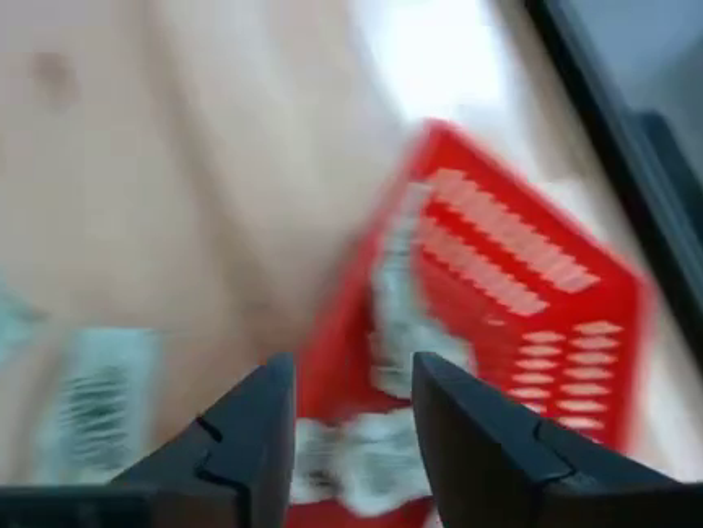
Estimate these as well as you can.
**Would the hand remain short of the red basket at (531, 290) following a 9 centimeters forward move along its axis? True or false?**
true

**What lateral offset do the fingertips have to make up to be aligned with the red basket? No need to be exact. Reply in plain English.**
Relative to the jaws, the side-to-side position of the red basket is 8 centimeters right.

